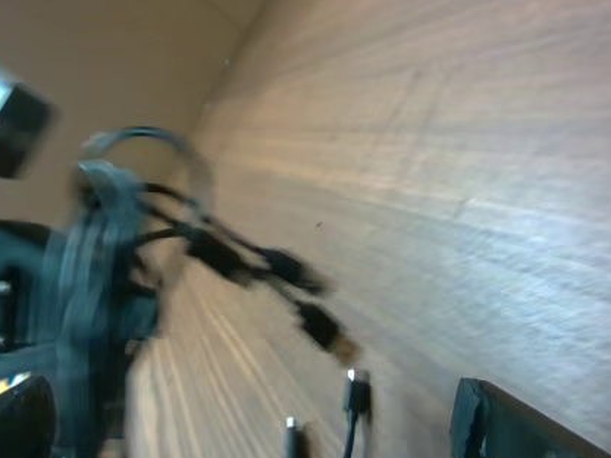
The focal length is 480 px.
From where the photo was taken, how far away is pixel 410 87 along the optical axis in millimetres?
343

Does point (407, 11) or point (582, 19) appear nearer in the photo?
point (582, 19)

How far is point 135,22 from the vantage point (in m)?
0.802

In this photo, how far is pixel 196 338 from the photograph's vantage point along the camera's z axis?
433mm

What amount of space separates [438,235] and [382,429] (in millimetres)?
100

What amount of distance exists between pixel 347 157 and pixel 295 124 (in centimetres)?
13.0

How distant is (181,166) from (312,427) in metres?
0.622

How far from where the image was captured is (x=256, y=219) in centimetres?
44.7

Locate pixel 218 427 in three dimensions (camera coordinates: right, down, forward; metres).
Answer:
(-0.062, 0.141, 0.334)

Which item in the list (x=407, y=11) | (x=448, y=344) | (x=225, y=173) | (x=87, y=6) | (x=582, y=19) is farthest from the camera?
(x=87, y=6)

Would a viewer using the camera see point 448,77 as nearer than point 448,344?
No

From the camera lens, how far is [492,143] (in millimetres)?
255

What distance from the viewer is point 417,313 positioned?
0.789 ft

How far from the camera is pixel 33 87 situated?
2.486ft

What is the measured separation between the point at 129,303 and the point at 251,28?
30.69 inches

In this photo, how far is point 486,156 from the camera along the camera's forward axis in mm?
254

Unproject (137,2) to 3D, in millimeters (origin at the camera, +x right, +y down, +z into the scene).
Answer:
(-292, -395, 798)

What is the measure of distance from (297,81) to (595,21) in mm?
334

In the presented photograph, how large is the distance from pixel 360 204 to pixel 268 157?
0.197 m

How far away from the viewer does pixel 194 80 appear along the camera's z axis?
859 millimetres

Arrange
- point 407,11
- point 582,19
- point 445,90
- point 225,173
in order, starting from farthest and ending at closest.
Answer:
point 225,173 → point 407,11 → point 445,90 → point 582,19

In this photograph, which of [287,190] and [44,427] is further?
[287,190]

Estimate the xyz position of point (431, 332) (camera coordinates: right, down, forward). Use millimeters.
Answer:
(58, 48, 230)
